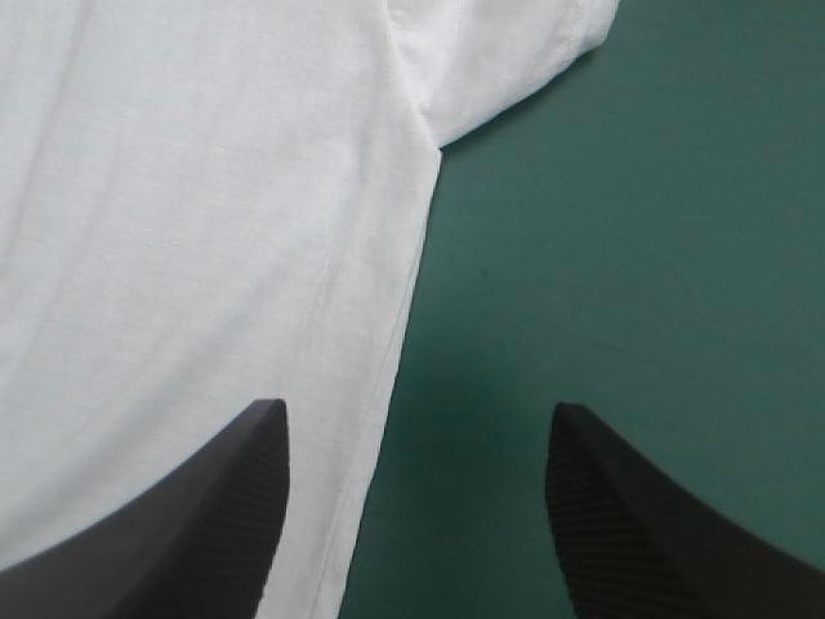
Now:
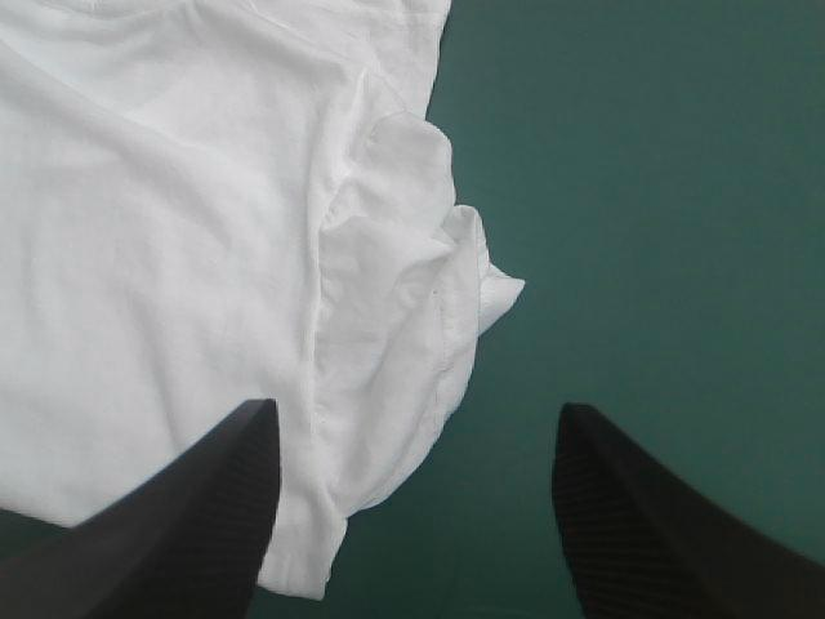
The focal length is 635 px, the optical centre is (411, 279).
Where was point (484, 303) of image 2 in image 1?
hidden
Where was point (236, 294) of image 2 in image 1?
hidden
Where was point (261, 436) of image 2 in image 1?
on the gripper
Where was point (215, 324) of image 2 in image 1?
hidden
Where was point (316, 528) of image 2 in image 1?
out of view
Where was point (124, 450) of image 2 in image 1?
out of view
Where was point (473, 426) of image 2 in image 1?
out of view
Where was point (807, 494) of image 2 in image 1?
out of view
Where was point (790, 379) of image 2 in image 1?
out of view
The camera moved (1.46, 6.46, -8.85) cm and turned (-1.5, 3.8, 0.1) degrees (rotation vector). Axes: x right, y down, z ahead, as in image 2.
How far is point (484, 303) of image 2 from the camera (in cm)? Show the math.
In image 1: hidden, so can't triangulate
Depth ≈ 31.6 cm
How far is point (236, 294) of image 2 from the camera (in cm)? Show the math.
In image 1: hidden, so can't triangulate
Depth ≈ 31.8 cm
